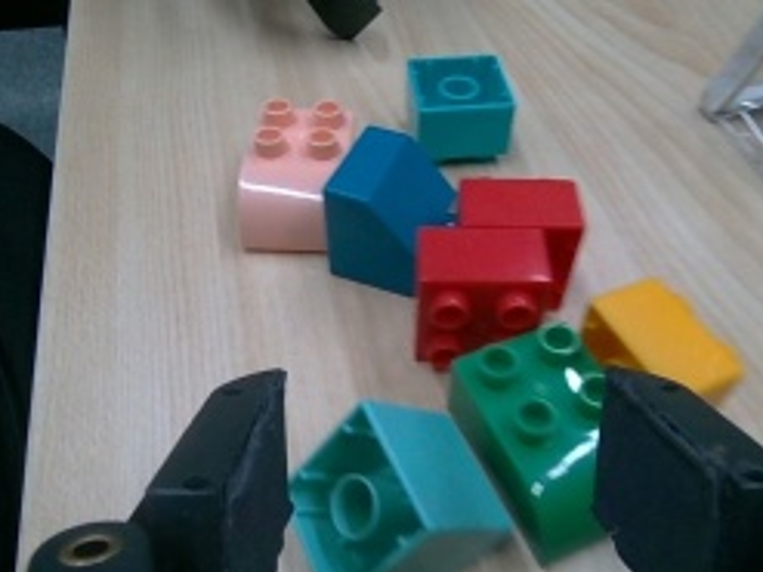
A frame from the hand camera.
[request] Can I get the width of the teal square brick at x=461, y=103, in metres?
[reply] 0.033 m.
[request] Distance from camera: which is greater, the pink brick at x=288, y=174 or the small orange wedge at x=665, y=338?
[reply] The pink brick.
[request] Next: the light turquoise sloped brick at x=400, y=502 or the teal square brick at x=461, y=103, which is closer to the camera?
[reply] The light turquoise sloped brick.
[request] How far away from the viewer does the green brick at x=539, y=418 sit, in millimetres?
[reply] 148 mm.
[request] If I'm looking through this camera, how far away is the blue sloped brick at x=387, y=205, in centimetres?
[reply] 17.9 cm.
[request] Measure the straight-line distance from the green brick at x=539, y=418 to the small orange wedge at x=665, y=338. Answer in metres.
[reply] 0.033 m.
